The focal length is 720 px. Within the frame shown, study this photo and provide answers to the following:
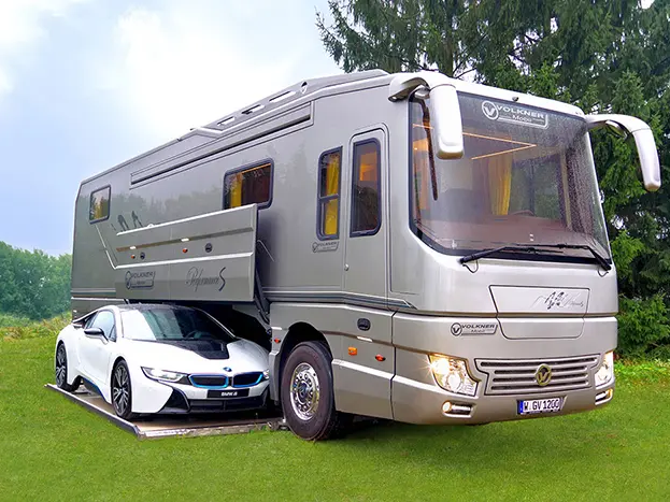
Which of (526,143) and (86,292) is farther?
(86,292)

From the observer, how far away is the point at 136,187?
12.0 m

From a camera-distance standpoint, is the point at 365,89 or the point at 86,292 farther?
the point at 86,292

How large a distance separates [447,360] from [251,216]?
3.17m

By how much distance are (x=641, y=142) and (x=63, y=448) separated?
624cm

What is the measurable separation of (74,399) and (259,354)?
2.71 metres

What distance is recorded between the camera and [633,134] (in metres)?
6.93

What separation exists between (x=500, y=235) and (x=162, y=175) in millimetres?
6461

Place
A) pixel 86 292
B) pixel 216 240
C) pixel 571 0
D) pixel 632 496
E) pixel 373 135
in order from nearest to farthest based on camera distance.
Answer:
pixel 632 496, pixel 373 135, pixel 216 240, pixel 86 292, pixel 571 0

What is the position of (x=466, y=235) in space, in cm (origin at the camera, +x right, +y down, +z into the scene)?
(111, -13, 607)

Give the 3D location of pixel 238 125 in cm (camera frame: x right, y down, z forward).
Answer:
(-125, -163, 930)

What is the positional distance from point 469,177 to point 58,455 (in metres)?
4.50

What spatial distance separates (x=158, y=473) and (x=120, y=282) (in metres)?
6.32

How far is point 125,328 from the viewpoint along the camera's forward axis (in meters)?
8.95

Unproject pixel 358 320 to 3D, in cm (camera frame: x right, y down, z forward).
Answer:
(22, 65, 670)

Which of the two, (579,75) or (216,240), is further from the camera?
(579,75)

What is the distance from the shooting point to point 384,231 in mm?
6455

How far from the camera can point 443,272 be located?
588cm

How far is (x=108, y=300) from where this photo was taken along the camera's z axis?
12828mm

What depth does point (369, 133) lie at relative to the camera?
6839mm

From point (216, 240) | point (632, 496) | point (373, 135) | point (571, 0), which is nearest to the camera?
point (632, 496)

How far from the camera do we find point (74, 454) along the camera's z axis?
21.9 feet

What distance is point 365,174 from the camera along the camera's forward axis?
22.4 ft
